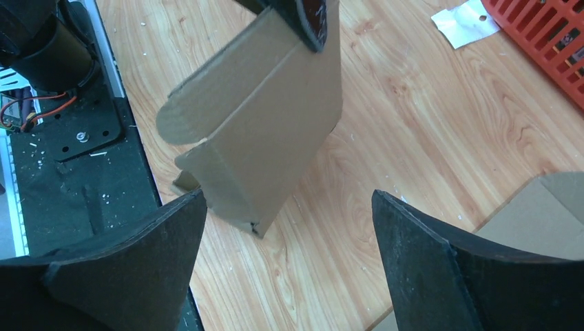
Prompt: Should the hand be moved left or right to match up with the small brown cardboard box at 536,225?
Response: Right.

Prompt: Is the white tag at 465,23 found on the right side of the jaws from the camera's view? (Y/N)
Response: Y.

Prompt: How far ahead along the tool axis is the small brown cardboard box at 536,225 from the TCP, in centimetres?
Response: 5 centimetres.

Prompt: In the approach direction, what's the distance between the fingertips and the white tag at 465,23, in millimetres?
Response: 273 millimetres.

